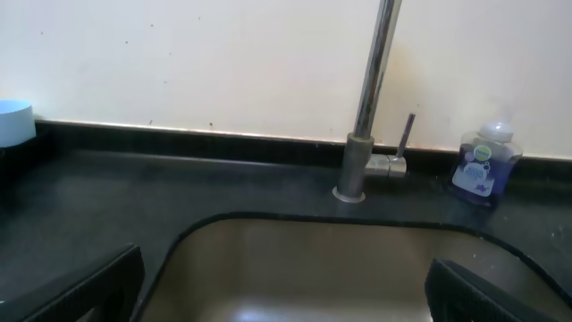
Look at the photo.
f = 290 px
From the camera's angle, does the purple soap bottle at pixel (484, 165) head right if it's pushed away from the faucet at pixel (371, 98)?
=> yes
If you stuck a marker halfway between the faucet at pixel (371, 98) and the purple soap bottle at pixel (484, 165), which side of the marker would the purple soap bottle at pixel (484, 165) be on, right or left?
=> right
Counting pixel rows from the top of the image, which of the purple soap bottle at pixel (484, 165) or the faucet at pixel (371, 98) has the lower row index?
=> the faucet
